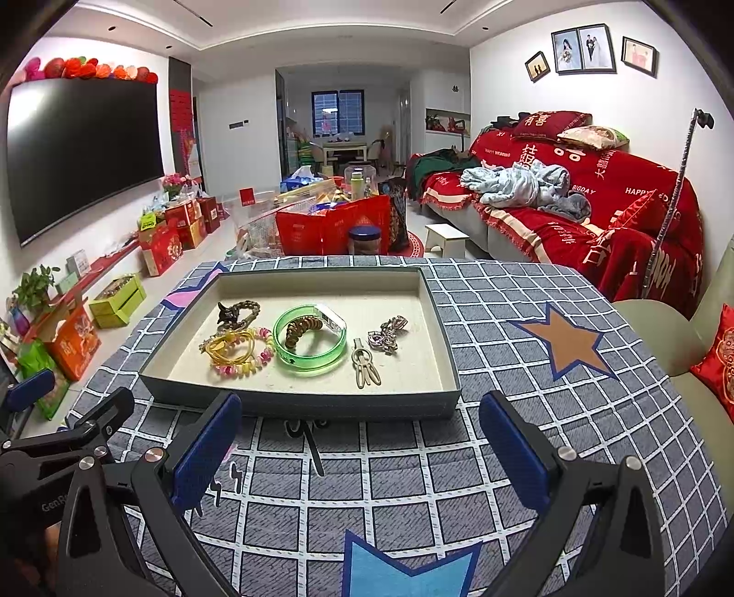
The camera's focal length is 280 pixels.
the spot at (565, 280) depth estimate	410 millimeters
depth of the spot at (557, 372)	244 millimeters
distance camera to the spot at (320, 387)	245 millimeters
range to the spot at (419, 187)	2427 millimeters
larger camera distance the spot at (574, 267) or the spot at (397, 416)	The spot at (574, 267)
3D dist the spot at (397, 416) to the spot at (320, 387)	74 millimeters
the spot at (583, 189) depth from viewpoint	1146 millimeters
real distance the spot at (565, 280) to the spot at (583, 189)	1373 millimeters
